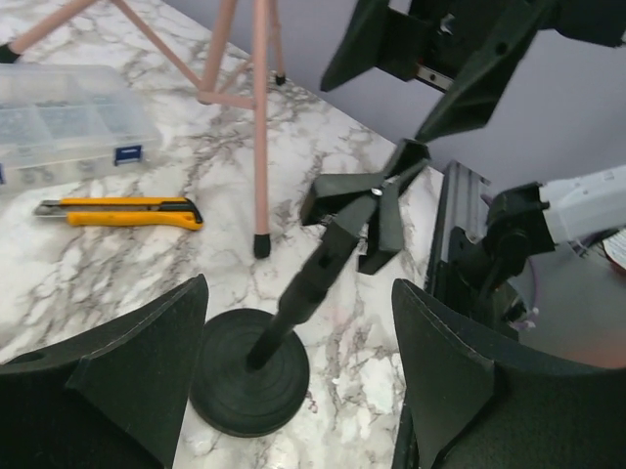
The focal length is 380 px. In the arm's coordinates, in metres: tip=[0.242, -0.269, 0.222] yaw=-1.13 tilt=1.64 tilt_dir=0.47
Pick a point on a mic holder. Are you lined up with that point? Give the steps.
Mic holder: at (250, 383)
Where the gripper would land if lowered straight down: (202, 441)
Error right in the picture ≈ 0.028 m
Error up in the picture ≈ 0.042 m
Picture right, in the arm's axes = (cos(yaw), sin(yaw)) = (cos(-1.13), sin(-1.13)) = (0.427, -0.904)
Picture up, in the arm's axes = (-sin(yaw), cos(yaw)) = (0.904, 0.427)
Move = error right × picture right + error up × picture up = 0.028 × (0.427, -0.904) + 0.042 × (0.904, 0.427) = (0.050, -0.007) m
New position = tip + move = (0.242, -0.269) + (0.050, -0.007) = (0.292, -0.276) m
Distance to move = √(0.050² + (-0.007)²) = 0.050 m
Lined up (within 0.02 m)? 0.050 ≥ 0.02, so no
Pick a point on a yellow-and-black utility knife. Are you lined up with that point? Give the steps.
Yellow-and-black utility knife: at (111, 210)
Where the gripper would land if lowered straight down: (202, 441)
Error right in the picture ≈ -0.128 m
Error up in the picture ≈ 0.182 m
Picture right, in the arm's axes = (cos(yaw), sin(yaw)) = (cos(-1.13), sin(-1.13)) = (0.427, -0.904)
Picture up, in the arm's axes = (-sin(yaw), cos(yaw)) = (0.904, 0.427)
Move = error right × picture right + error up × picture up = -0.128 × (0.427, -0.904) + 0.182 × (0.904, 0.427) = (0.110, 0.193) m
New position = tip + move = (0.242, -0.269) + (0.110, 0.193) = (0.352, -0.076) m
Distance to move = √(0.110² + 0.193²) = 0.222 m
Lined up (within 0.02 m)? 0.222 ≥ 0.02, so no
